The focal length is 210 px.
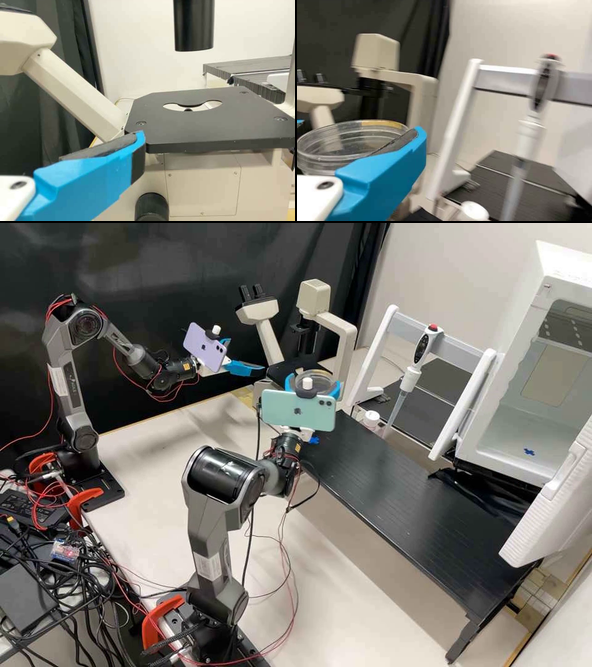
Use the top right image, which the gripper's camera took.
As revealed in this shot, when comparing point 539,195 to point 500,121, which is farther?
point 500,121

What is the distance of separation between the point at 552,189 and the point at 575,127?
0.181 meters

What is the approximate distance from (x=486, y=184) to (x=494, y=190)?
0.032 meters

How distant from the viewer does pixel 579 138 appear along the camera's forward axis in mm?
451

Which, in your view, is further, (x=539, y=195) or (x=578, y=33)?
(x=578, y=33)

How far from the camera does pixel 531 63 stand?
1.032 meters

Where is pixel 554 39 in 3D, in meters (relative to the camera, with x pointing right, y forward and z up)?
(0.520, 0.986, 0.335)

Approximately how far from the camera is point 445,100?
125.2cm

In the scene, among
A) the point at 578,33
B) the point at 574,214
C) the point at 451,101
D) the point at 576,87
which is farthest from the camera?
the point at 451,101

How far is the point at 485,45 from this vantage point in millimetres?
1147

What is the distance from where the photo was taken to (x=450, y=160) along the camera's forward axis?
388mm

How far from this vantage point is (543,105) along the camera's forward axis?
307mm

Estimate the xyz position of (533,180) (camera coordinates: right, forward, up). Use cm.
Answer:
(25.3, 59.3, -19.9)

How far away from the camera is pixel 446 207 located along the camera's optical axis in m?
0.387

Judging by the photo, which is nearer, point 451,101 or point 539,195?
point 539,195

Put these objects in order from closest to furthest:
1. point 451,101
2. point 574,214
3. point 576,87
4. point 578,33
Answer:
point 576,87 → point 574,214 → point 578,33 → point 451,101

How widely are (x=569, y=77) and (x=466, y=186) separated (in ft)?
0.960

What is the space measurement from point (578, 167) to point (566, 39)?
29.54 inches

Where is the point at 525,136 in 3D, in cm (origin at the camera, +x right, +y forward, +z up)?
(12.0, 30.8, -3.8)

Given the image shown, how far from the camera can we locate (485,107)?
3.543 ft

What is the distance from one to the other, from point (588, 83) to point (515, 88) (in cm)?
10.5

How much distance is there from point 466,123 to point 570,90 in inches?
7.21

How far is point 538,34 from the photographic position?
1.020 m
